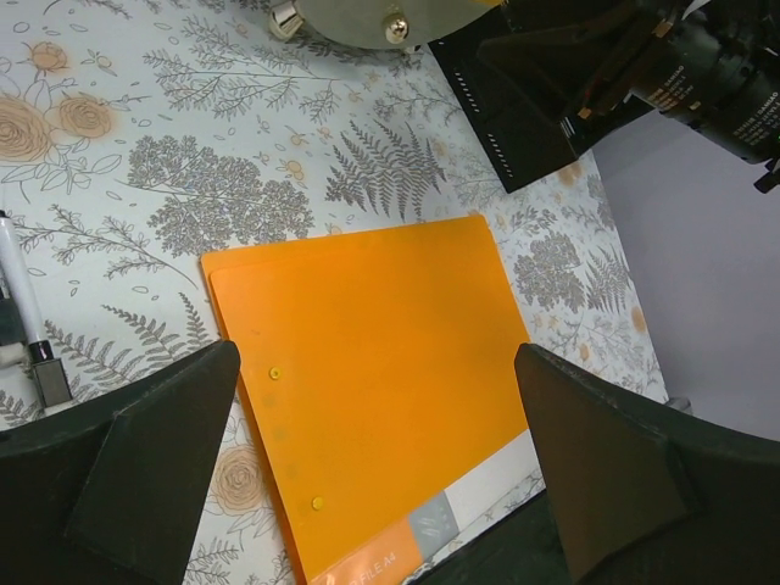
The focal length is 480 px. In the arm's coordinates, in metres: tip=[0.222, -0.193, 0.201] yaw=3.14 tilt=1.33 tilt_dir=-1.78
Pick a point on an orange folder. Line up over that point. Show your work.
Orange folder: at (378, 338)
Going straight down, the gripper lands at: (186, 412)
Error right in the picture ≈ 0.136 m
Error up in the picture ≈ 0.069 m
Picture right, in the arm's axes = (cos(yaw), sin(yaw)) = (cos(3.14), sin(3.14)) = (-1.000, 0.002)
Picture up, in the arm's axes = (-sin(yaw), cos(yaw)) = (-0.002, -1.000)
Move = error right × picture right + error up × picture up = 0.136 × (-1.000, 0.002) + 0.069 × (-0.002, -1.000) = (-0.136, -0.069) m
Goal = tip + move = (0.222, -0.193) + (-0.136, -0.069) = (0.086, -0.262) m
Distance to move = √((-0.136)² + (-0.069)²) = 0.153 m
Lined up already (within 0.02 m)? 0.153 ≥ 0.02, so no
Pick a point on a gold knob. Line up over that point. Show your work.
Gold knob: at (396, 24)
Going straight down, the gripper lands at: (186, 412)
Error right in the picture ≈ 0.099 m
Error up in the picture ≈ 0.316 m
Picture right, in the arm's axes = (cos(yaw), sin(yaw)) = (cos(3.14), sin(3.14)) = (-1.000, 0.002)
Picture up, in the arm's axes = (-sin(yaw), cos(yaw)) = (-0.002, -1.000)
Move = error right × picture right + error up × picture up = 0.099 × (-1.000, 0.002) + 0.316 × (-0.002, -1.000) = (-0.100, -0.316) m
Goal = tip + move = (0.222, -0.193) + (-0.100, -0.316) = (0.122, -0.509) m
Distance to move = √((-0.100)² + (-0.316)²) = 0.331 m
Lined up already (within 0.02 m)? 0.331 ≥ 0.02, so no
